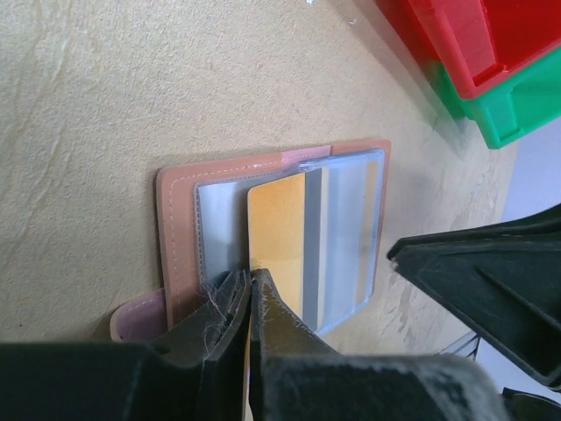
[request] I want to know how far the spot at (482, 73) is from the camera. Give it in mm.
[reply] 244 millimeters
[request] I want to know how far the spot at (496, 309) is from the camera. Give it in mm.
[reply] 173 millimeters
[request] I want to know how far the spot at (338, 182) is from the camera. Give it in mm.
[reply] 190 millimeters
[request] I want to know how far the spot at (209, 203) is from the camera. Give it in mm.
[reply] 131 millimeters
